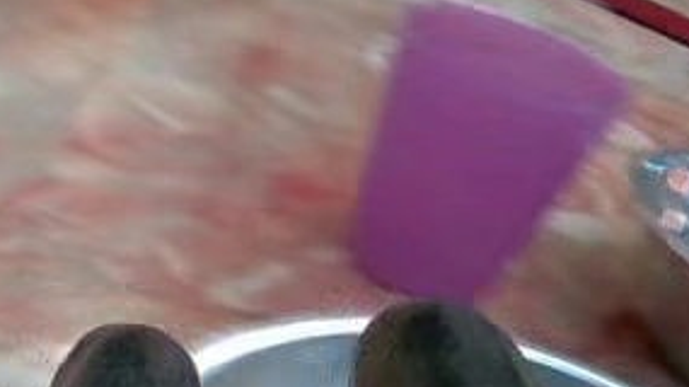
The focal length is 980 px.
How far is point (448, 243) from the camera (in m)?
0.294
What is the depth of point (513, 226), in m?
0.289
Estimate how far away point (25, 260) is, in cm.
30.3
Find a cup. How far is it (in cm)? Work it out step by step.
Position in the image: (448, 226)
Opposite edges: (378, 129), (559, 189)
Size in pixels = sqrt((559 - 378)^2 + (189 - 129)^2) = 191 px
Real size ≈ 5.6 cm
Depth = focal length * real size / size in pixels = 980 * 5.6 / 191 = 28.7 cm
